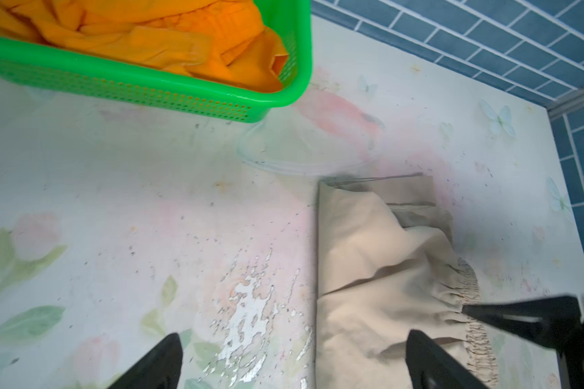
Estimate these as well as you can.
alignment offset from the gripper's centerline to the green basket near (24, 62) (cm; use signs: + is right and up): (-21.0, 10.3)
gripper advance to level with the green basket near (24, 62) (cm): 15.2
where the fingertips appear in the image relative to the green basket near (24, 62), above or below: below
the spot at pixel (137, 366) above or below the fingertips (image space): below
